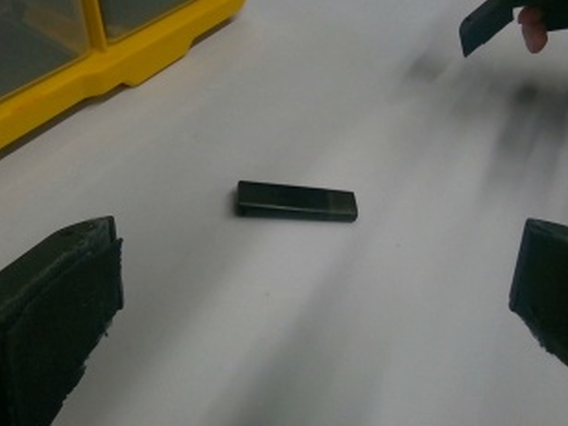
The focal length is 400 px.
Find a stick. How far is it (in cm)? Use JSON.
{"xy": [297, 201], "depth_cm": 20.3}
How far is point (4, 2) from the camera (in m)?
0.167
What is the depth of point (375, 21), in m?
0.356
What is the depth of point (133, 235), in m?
0.187
